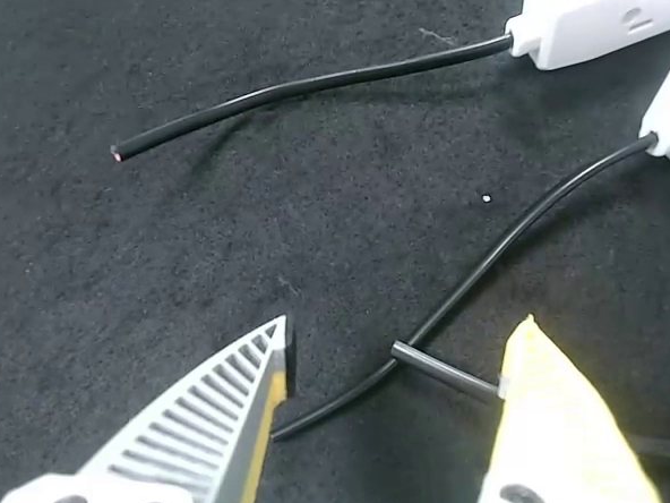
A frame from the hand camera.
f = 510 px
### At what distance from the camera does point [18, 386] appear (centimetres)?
Point [18, 386] sits about 16.0cm away.

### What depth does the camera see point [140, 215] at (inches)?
I'd say 6.7in.

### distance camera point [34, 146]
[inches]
Around 7.1in.

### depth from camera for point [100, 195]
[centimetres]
Roughly 17.4cm from the viewpoint.

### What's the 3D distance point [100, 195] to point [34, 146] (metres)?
0.034m or so.

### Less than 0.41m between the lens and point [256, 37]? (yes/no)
yes

